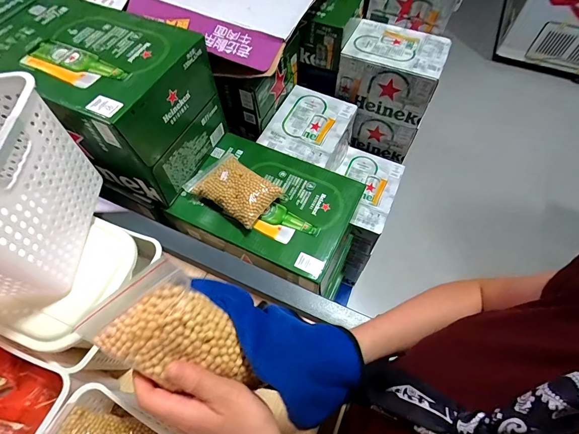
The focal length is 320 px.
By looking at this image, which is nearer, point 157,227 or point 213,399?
point 213,399

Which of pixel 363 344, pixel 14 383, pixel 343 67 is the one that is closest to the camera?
pixel 363 344

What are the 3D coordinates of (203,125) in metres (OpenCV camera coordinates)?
(-0.179, -0.191, 0.673)

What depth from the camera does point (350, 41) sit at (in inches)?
33.35

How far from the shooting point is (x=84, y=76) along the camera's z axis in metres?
0.513

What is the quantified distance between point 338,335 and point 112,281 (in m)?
0.390

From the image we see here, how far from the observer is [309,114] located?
84.9 centimetres

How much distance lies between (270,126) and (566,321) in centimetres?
70.5

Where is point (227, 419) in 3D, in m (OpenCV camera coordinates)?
(-0.050, 0.165, 0.263)

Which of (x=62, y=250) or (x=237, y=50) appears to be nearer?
(x=62, y=250)

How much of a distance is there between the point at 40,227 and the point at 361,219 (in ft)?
2.244

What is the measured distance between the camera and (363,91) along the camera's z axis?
2.830ft

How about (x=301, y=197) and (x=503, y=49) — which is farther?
(x=503, y=49)

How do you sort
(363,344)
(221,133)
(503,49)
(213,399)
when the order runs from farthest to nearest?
(503,49), (221,133), (363,344), (213,399)

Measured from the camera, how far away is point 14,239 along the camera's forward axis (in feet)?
1.248

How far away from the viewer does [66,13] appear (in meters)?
0.612

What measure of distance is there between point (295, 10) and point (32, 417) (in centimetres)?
90.2

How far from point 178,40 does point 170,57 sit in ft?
0.161

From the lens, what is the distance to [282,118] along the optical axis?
32.90 inches

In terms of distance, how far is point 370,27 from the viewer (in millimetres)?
892

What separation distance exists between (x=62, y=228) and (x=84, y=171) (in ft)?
0.349

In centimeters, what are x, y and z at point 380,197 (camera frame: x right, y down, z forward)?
(25.2, -5.4, 89.4)

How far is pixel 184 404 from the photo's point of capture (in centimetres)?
27.1
